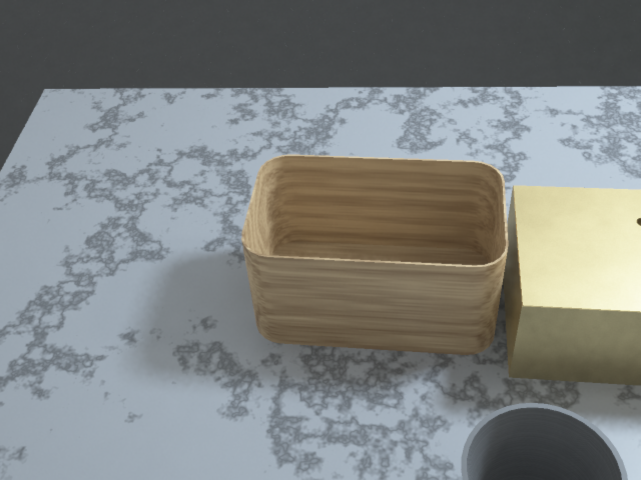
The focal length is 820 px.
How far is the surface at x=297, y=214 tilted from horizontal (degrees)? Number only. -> 90
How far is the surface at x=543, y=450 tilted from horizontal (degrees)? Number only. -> 81
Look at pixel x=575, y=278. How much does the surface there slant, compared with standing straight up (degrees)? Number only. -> 90
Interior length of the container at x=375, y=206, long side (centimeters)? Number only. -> 17.7
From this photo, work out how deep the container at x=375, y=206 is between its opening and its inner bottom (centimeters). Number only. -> 9.2
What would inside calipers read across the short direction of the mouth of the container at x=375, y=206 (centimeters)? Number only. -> 10.5
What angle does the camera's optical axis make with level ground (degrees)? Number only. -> 45
